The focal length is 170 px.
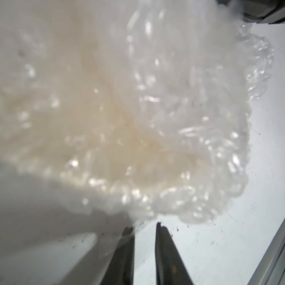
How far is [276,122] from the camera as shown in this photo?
0.753ft

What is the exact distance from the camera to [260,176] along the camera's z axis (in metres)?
0.201

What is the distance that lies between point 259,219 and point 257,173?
0.168 feet

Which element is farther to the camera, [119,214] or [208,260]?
[208,260]

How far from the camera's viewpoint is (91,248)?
90 mm

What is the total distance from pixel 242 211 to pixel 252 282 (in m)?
0.079

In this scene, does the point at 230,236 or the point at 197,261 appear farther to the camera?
the point at 230,236

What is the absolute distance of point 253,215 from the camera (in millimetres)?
191

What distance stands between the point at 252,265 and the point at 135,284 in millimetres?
157

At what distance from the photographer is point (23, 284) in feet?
0.242

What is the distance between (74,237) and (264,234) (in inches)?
8.82

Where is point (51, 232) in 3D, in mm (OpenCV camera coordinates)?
(-42, 39, 80)

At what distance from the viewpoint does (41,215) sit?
0.078 m

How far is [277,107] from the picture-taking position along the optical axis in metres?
0.231

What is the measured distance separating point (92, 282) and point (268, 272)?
229 mm

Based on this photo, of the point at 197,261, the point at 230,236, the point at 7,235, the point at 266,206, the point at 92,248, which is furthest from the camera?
the point at 266,206

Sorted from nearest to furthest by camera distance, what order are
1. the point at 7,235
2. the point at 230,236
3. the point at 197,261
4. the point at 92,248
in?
the point at 7,235 < the point at 92,248 < the point at 197,261 < the point at 230,236

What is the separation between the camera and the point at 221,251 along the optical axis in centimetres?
15.6

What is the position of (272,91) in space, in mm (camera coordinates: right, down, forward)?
(174, -64, 224)

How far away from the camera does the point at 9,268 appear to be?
71 mm

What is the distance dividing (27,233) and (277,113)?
29.2 cm

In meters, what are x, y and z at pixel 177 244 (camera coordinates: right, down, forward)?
(0.025, 0.068, 0.123)

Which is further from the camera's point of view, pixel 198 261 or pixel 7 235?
pixel 198 261
